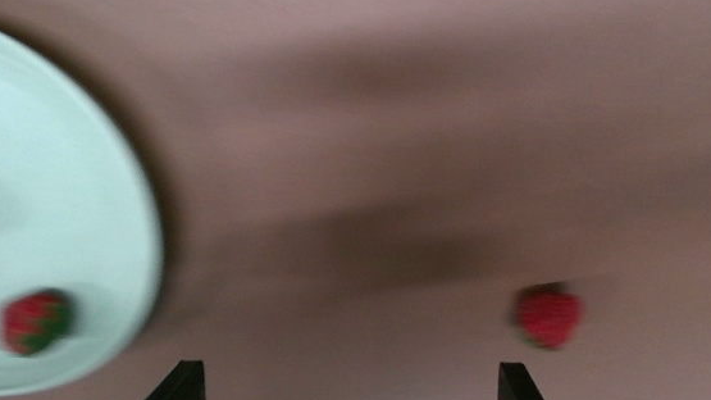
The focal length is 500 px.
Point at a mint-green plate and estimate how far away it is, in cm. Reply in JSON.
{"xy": [63, 205], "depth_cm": 24.9}
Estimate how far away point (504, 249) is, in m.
0.28
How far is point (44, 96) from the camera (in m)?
0.23
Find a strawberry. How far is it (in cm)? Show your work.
Position in the image: (37, 319)
Opposite edges: (27, 295), (46, 348)
Apparent span = √((46 − 27)² + (348 − 295)²) = 56 px
Physical span ≈ 2.9 cm
Distance = focal length × physical span / apparent span = 500 × 2.9 / 56 = 25.9 cm
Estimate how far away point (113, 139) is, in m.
0.22
